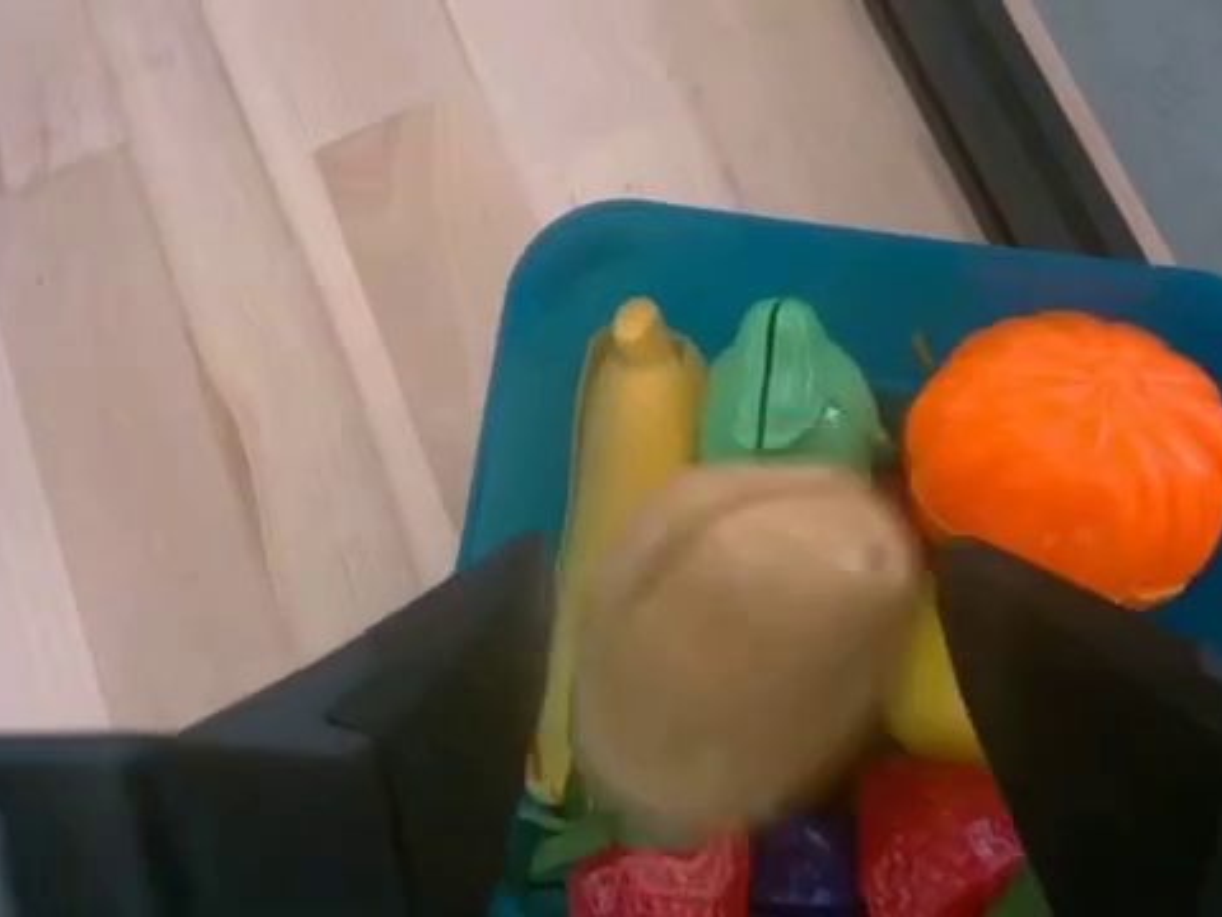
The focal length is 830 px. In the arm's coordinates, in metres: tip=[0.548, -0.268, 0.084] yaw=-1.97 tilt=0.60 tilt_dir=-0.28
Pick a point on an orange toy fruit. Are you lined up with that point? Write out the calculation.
Orange toy fruit: at (1070, 431)
Where the gripper would land if lowered vertically: (743, 596)
Error right in the image ≈ 0.049 m
Error up in the image ≈ 0.025 m
Image right, in the arm's axes = (cos(yaw), sin(yaw)) = (cos(-1.97), sin(-1.97)) = (-0.389, -0.921)
Image up, in the arm's axes = (-sin(yaw), cos(yaw)) = (0.921, -0.389)
Move = error right * image right + error up * image up = 0.049 * (-0.389, -0.921) + 0.025 * (0.921, -0.389) = (0.004, -0.055) m
Goal = tip + move = (0.548, -0.268) + (0.004, -0.055) = (0.552, -0.323) m
Distance to move = sqrt(0.004^2 + (-0.055)^2) = 0.055 m
Lined up (within 0.02 m)? 0.055 >= 0.02, so no
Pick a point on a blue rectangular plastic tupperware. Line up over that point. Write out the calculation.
Blue rectangular plastic tupperware: at (889, 289)
Where the gripper would land if lowered vertically: (743, 596)
Error right in the image ≈ 0.025 m
Error up in the image ≈ 0.051 m
Image right, in the arm's axes = (cos(yaw), sin(yaw)) = (cos(-1.97), sin(-1.97)) = (-0.389, -0.921)
Image up, in the arm's axes = (-sin(yaw), cos(yaw)) = (0.921, -0.389)
Move = error right * image right + error up * image up = 0.025 * (-0.389, -0.921) + 0.051 * (0.921, -0.389) = (0.037, -0.043) m
Goal = tip + move = (0.548, -0.268) + (0.037, -0.043) = (0.585, -0.311) m
Distance to move = sqrt(0.037^2 + (-0.043)^2) = 0.057 m
Lined up already (within 0.02 m)? 0.057 >= 0.02, so no
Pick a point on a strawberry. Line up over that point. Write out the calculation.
Strawberry: at (630, 869)
Where the gripper would land if lowered vertically: (743, 596)
Error right in the image ≈ -0.018 m
Error up in the image ≈ -0.041 m
Image right, in the arm's axes = (cos(yaw), sin(yaw)) = (cos(-1.97), sin(-1.97)) = (-0.389, -0.921)
Image up, in the arm's axes = (-sin(yaw), cos(yaw)) = (0.921, -0.389)
Move = error right * image right + error up * image up = -0.018 * (-0.389, -0.921) + (-0.041) * (0.921, -0.389) = (-0.031, 0.033) m
Goal = tip + move = (0.548, -0.268) + (-0.031, 0.033) = (0.517, -0.235) m
Distance to move = sqrt((-0.031)^2 + 0.033^2) = 0.045 m
Lined up already (within 0.02 m)? 0.045 >= 0.02, so no
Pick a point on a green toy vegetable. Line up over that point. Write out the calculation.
Green toy vegetable: at (787, 411)
Where the gripper would land if lowered vertically: (743, 596)
Error right in the image ≈ 0.008 m
Error up in the image ≈ 0.030 m
Image right, in the arm's axes = (cos(yaw), sin(yaw)) = (cos(-1.97), sin(-1.97)) = (-0.389, -0.921)
Image up, in the arm's axes = (-sin(yaw), cos(yaw)) = (0.921, -0.389)
Move = error right * image right + error up * image up = 0.008 * (-0.389, -0.921) + 0.030 * (0.921, -0.389) = (0.025, -0.019) m
Goal = tip + move = (0.548, -0.268) + (0.025, -0.019) = (0.573, -0.287) m
Distance to move = sqrt(0.025^2 + (-0.019)^2) = 0.031 m
Lined up already (within 0.02 m)? 0.031 >= 0.02, so no
